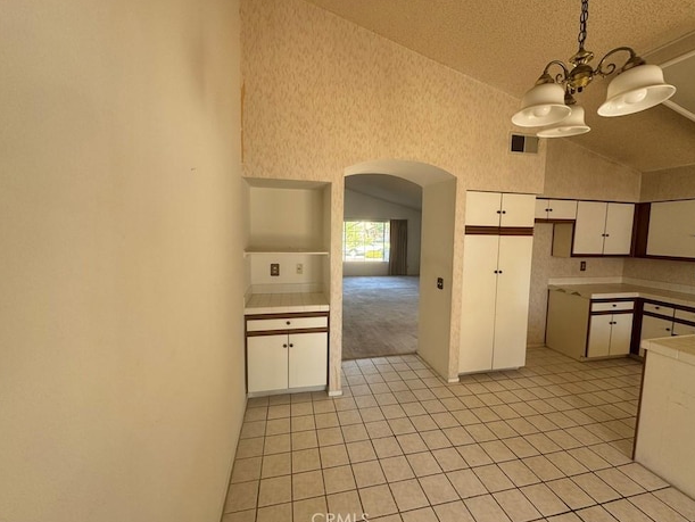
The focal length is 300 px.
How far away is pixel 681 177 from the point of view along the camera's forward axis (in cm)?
347

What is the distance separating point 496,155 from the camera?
9.66ft

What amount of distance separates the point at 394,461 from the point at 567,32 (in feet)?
10.7

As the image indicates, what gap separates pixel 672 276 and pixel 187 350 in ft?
17.4

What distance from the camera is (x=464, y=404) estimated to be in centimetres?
273

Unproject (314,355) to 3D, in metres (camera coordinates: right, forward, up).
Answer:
(-0.31, 2.78, -0.88)

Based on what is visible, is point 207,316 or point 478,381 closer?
point 207,316

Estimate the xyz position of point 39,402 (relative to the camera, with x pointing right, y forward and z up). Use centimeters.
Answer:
(-46, 46, -21)

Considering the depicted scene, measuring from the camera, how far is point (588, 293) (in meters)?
3.55

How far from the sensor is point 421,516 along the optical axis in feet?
5.46

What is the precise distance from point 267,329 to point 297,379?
22.0 inches

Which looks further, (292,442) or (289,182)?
(289,182)

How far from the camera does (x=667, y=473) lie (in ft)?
6.26

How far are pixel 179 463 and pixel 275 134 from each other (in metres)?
2.25

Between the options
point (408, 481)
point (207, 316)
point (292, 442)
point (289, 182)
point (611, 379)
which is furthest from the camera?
point (611, 379)

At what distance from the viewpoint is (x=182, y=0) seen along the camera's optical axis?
1.05 m

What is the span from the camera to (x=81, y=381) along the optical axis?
0.55 metres

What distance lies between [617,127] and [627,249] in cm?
174

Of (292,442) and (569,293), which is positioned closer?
(292,442)

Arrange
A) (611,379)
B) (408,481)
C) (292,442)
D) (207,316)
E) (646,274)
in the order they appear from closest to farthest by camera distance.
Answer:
(207,316), (408,481), (292,442), (611,379), (646,274)

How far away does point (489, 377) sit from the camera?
3.25 m

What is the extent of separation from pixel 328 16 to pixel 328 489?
3505 mm

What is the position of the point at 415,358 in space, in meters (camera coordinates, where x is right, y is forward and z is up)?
(0.85, 3.68, -1.21)
